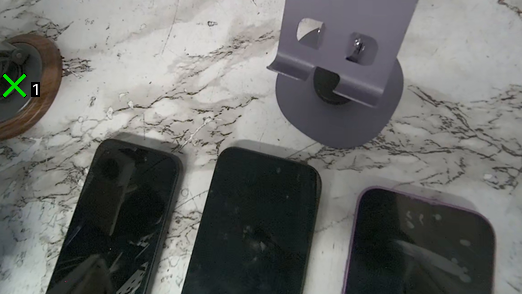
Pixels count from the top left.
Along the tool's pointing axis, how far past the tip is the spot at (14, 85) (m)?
The spot at (14, 85): 0.181 m.
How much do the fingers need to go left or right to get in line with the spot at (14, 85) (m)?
I'd say 0.217 m to the left.
